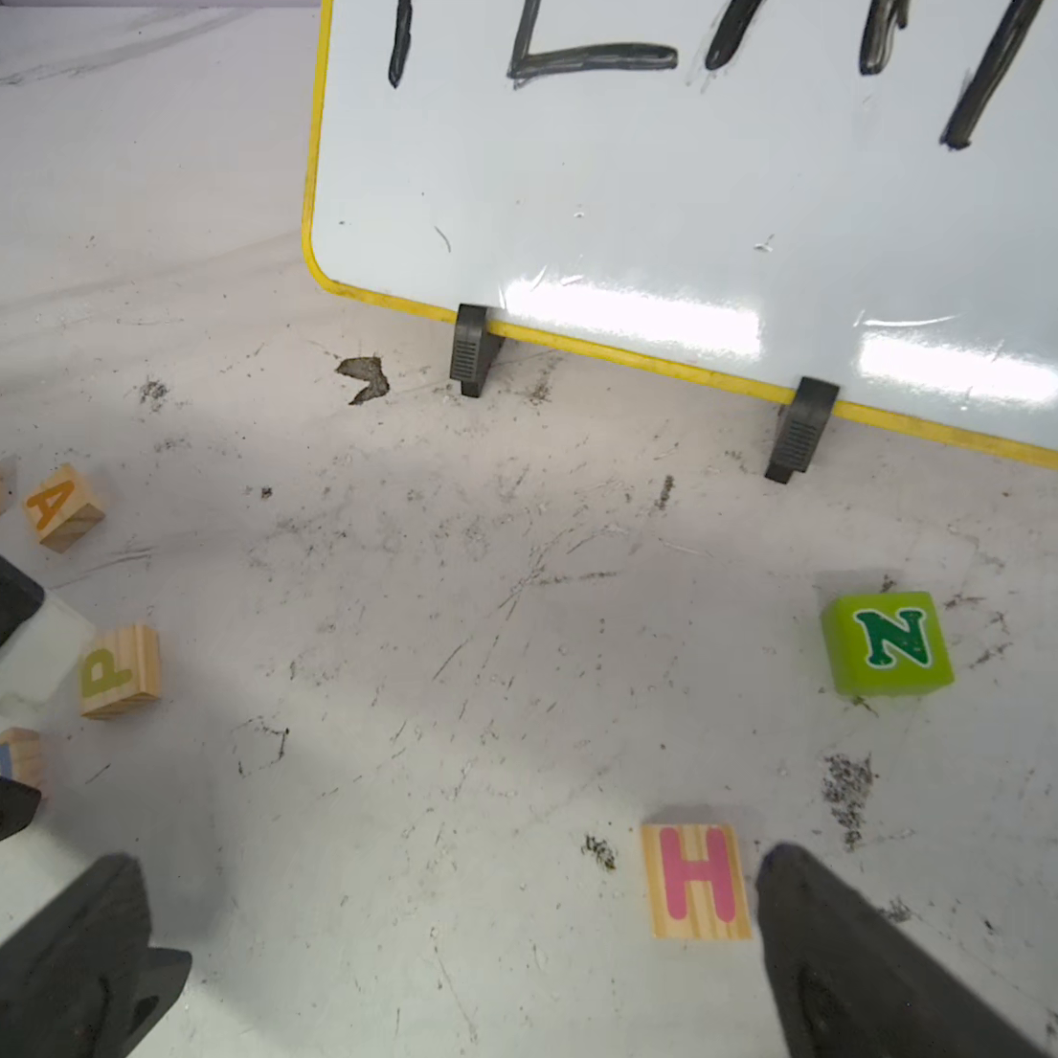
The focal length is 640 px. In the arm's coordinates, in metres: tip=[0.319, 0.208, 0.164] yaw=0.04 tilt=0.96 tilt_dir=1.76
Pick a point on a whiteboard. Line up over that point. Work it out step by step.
Whiteboard: pixel (628, 204)
Going straight down, the gripper lands at: (535, 886)
Gap right in the image ≈ 0.057 m
Gap up in the image ≈ 0.224 m
Image right, in the arm's axes = (cos(yaw), sin(yaw)) = (cos(0.04), sin(0.04)) = (0.999, 0.040)
Image up, in the arm's axes = (-sin(yaw), cos(yaw)) = (-0.040, 0.999)
Move = gap right × image right + gap up × image up = 0.057 × (0.999, 0.040) + 0.224 × (-0.040, 0.999) = (0.048, 0.226) m
Goal = tip + move = (0.319, 0.208) + (0.048, 0.226) = (0.367, 0.434) m
Distance to move = √(0.048² + 0.226²) = 0.231 m
Lined up to begin with (within 0.02 m)? 0.231 ≥ 0.02, so no
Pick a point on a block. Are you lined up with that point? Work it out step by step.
Block: pixel (65, 506)
Going straight down, the gripper lands at: (535, 886)
Gap right in the image ≈ -0.218 m
Gap up in the image ≈ 0.152 m
Image right, in the arm's axes = (cos(yaw), sin(yaw)) = (cos(0.04), sin(0.04)) = (0.999, 0.040)
Image up, in the arm's axes = (-sin(yaw), cos(yaw)) = (-0.040, 0.999)
Move = gap right × image right + gap up × image up = -0.218 × (0.999, 0.040) + 0.152 × (-0.040, 0.999) = (-0.224, 0.143) m
Goal = tip + move = (0.319, 0.208) + (-0.224, 0.143) = (0.095, 0.351) m
Distance to move = √((-0.224)² + 0.143²) = 0.266 m
Lined up (within 0.02 m)? 0.266 ≥ 0.02, so no
